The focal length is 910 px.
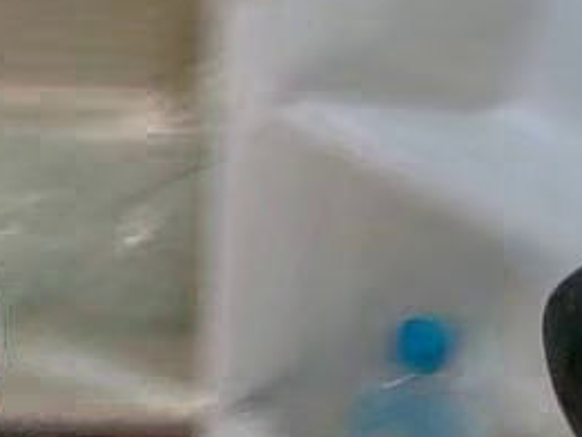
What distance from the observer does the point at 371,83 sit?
0.441 m

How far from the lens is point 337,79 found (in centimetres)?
44.5

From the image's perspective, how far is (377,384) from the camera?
0.525 metres

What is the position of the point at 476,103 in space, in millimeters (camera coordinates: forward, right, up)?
(414, 81, 50)

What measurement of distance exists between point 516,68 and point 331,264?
181mm

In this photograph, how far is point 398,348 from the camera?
47.2cm

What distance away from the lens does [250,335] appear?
546mm

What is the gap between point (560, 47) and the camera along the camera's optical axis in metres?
0.375

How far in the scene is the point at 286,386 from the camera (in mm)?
585

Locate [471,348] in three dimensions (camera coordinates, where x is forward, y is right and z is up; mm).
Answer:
(464, 90, -66)

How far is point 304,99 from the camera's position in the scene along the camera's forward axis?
1.440ft

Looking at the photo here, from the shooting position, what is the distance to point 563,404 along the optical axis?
10.2 centimetres

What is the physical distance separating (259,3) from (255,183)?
0.097m

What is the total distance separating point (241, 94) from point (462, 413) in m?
0.201

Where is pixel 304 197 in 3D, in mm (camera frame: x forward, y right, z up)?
(503, 7, 11)
